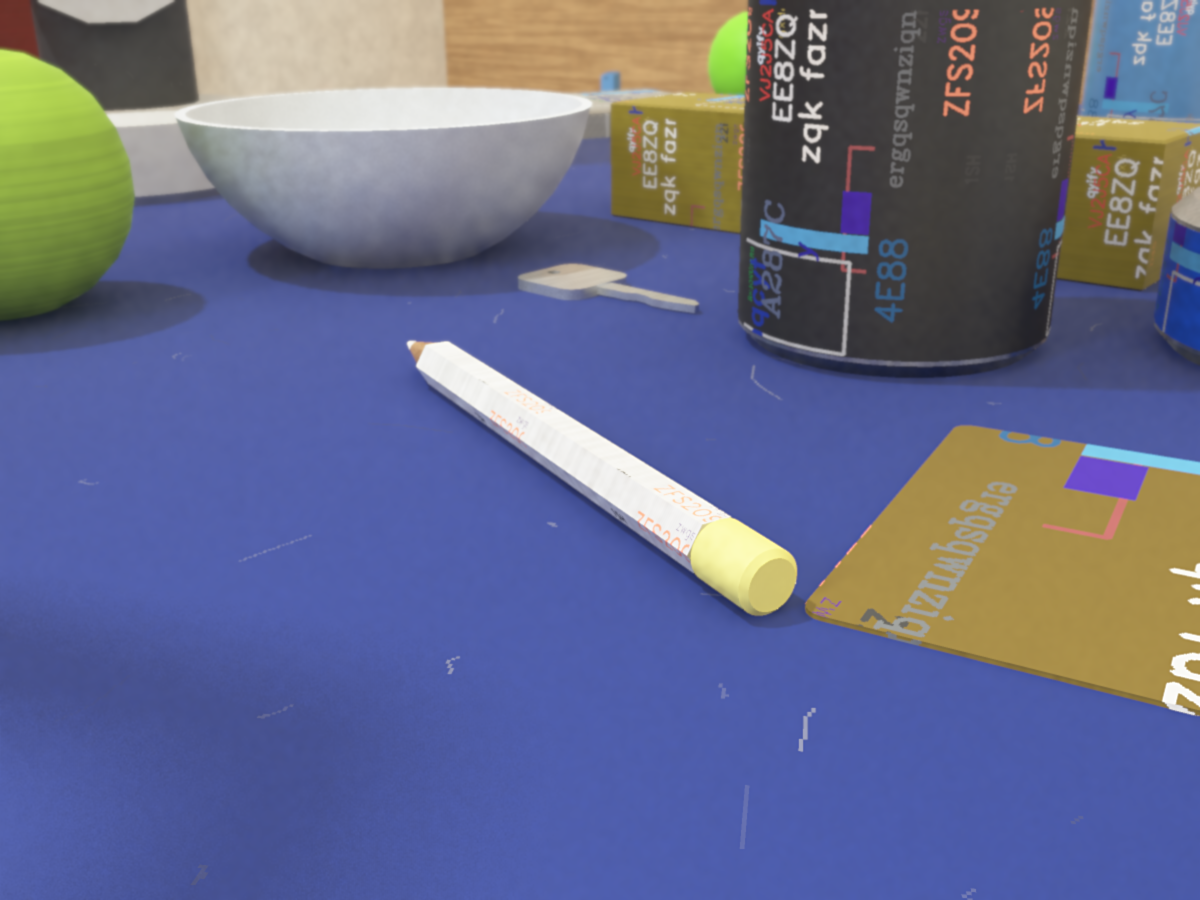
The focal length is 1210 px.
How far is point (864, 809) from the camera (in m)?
0.13
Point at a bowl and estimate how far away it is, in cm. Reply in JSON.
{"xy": [389, 171], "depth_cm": 33.2}
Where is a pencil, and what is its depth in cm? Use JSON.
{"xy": [618, 482], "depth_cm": 19.4}
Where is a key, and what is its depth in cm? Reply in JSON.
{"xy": [595, 285], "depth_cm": 33.8}
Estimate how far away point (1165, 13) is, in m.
0.46
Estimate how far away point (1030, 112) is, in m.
0.25
